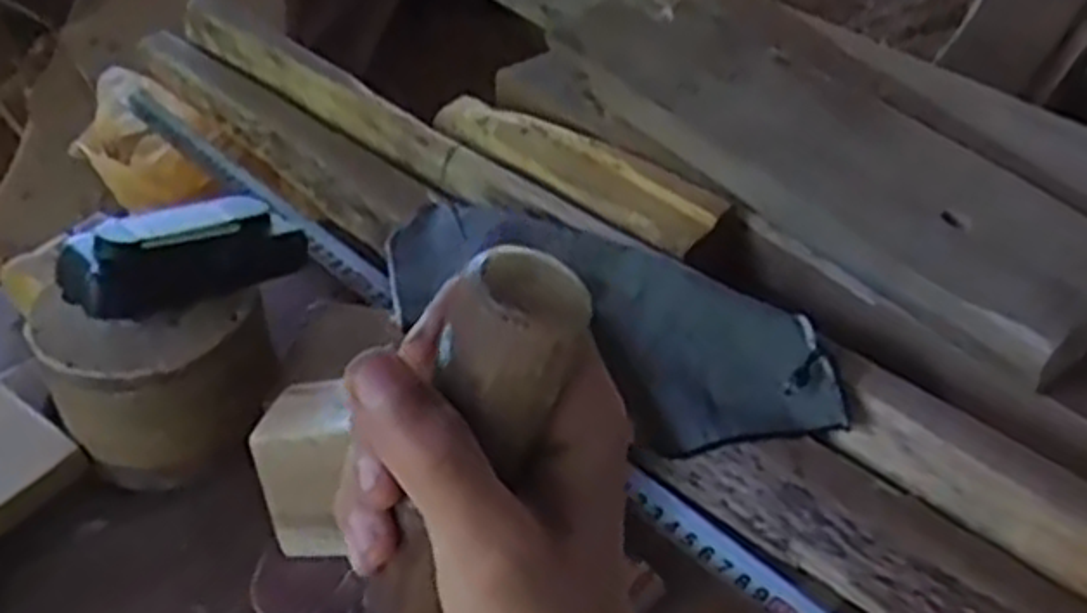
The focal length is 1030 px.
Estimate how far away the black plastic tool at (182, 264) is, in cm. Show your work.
Edges: (61, 296), (300, 229)
Physical span parallel to the image plane ~ 11.3 cm
Span in pixels = sqrt((300 - 61)**2 + (296 - 229)**2) = 248 px
Depth = focal length * physical span / span in pixels = 1030 * 11.3 / 248 = 46.9 cm
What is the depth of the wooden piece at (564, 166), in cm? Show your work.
Edges: (447, 104), (709, 231)
Physical span parallel to the image plane ~ 17.5 cm
Span in pixels = sqrt((709 - 447)**2 + (231 - 104)**2) = 291 px
Depth = focal length * physical span / span in pixels = 1030 * 17.5 / 291 = 61.9 cm
